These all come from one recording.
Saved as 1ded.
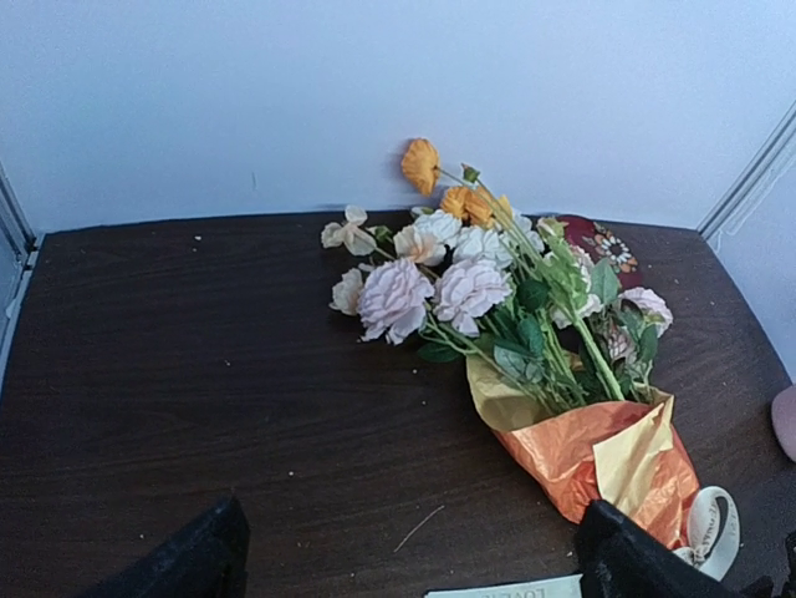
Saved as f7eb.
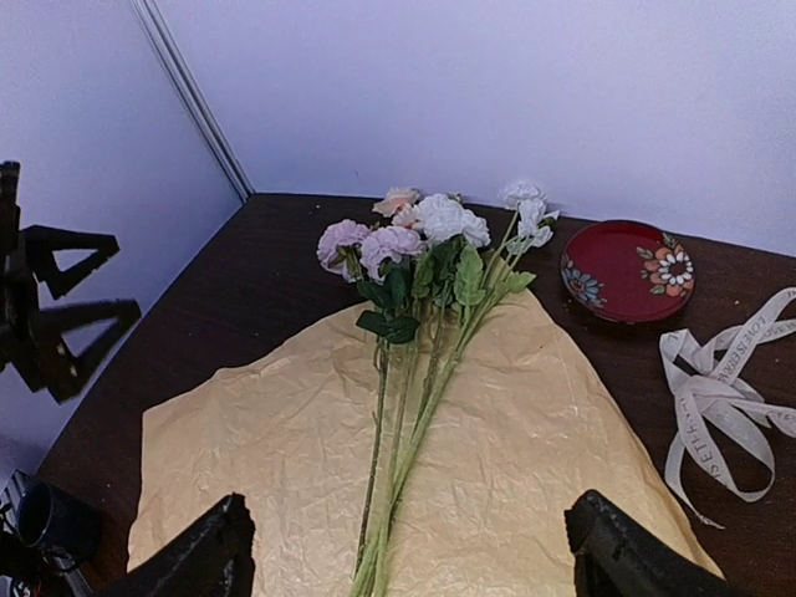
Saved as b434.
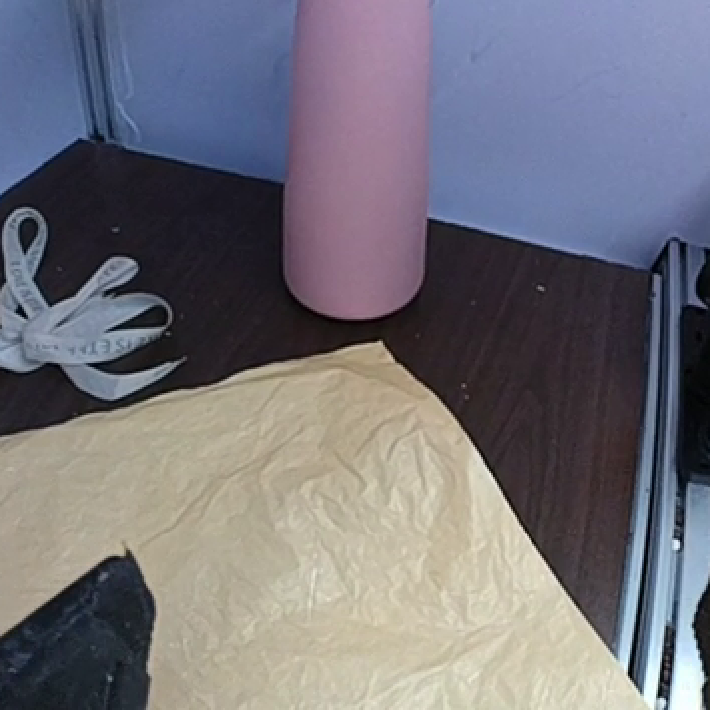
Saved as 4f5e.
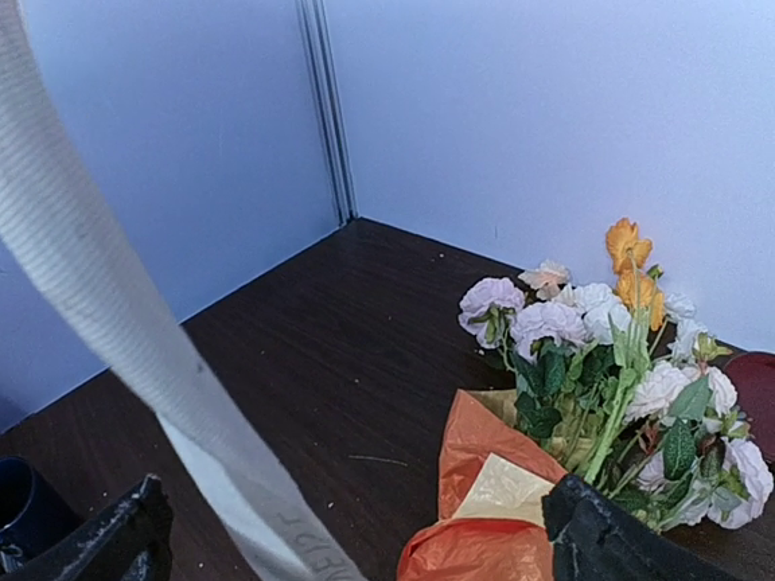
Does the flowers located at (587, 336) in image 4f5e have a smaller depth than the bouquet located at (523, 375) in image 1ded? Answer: no
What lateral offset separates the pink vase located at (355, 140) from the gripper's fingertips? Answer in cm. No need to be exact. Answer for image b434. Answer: left: 5
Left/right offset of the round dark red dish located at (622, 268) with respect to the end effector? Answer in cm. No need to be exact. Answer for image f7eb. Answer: right: 24
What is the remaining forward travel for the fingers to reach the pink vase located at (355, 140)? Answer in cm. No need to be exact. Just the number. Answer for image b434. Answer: 39
